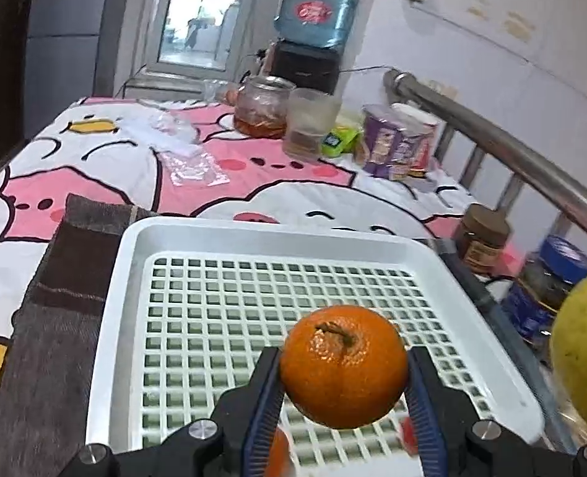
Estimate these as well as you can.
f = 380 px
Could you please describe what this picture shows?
A gripper holds an orange citrus fruit above a white slotted tray on a table with a colourful cartoon-style cloth, with jars and containers in the background.

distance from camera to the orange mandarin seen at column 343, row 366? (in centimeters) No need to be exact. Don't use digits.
Ten centimetres.

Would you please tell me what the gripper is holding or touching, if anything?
The gripper is holding a round orange citrus fruit between its dark fingers.

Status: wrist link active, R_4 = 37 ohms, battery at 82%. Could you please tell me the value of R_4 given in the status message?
37 ohms

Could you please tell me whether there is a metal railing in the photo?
Yes, there is.

